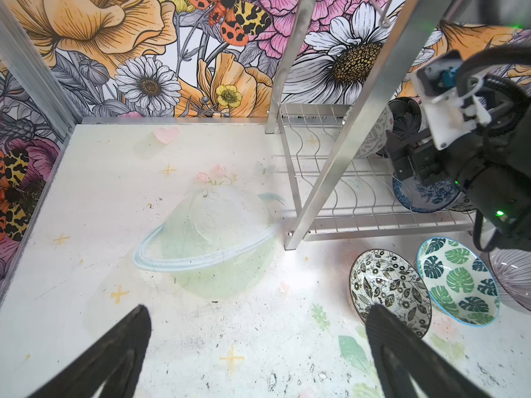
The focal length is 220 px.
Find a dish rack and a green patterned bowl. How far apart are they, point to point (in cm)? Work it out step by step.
Dish rack: at (346, 204), depth ≈ 45.3 cm
Green patterned bowl: at (457, 276), depth ≈ 37.9 cm
Difference in the image plane ≈ 19.5 cm
Depth difference = 45.3 − 37.9 = 7.4 cm
Straight-line distance = √(difference in the image plane² + depth difference²) = √(19.5² + 7.4²) = 20.9 cm
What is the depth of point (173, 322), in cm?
32.1
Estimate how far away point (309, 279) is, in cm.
37.0
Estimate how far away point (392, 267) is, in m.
0.36
